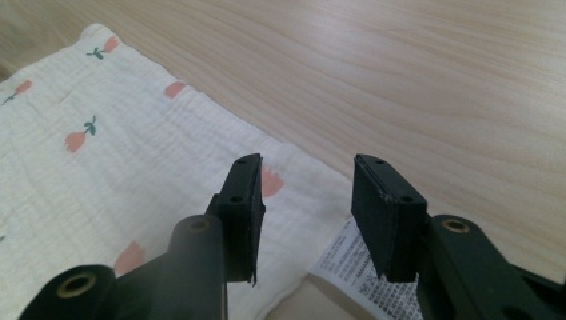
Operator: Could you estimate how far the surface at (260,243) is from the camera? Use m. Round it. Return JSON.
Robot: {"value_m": 0.14}
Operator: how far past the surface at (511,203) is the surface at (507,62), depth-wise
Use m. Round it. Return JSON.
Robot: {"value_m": 0.04}
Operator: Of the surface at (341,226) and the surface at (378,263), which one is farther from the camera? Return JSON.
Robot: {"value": "surface at (341,226)"}
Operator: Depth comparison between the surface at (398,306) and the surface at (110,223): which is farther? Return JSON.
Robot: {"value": "surface at (110,223)"}
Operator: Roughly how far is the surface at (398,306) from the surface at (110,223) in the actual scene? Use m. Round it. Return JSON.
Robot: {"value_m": 0.15}
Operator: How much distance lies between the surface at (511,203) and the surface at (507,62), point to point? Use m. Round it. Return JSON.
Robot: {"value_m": 0.09}
